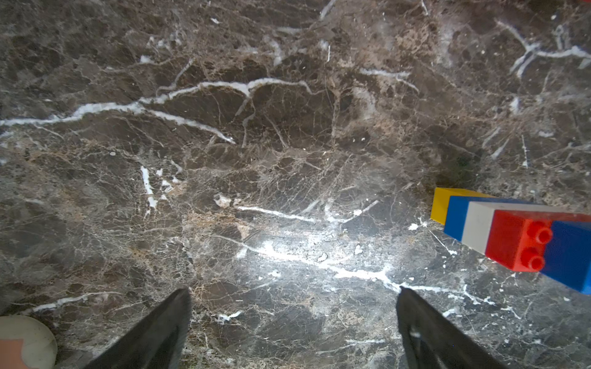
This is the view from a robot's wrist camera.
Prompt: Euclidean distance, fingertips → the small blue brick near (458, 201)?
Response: I'd put it at 158 mm.

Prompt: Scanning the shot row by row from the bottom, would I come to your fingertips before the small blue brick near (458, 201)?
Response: Yes.

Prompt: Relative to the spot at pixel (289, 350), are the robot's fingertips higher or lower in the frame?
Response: In the frame, the robot's fingertips appear higher than the spot at pixel (289, 350).

